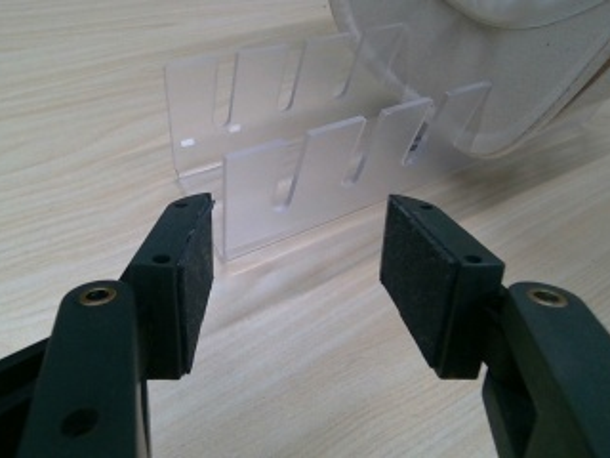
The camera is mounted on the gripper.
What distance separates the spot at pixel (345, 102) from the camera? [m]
I'd say 0.259 m.
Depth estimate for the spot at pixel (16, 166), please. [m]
About 0.213 m from the camera.
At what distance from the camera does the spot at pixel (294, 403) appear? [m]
0.163 m or so.
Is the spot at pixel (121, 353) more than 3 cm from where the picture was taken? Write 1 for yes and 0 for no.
1
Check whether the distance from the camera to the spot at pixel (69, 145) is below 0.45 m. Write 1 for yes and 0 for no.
1
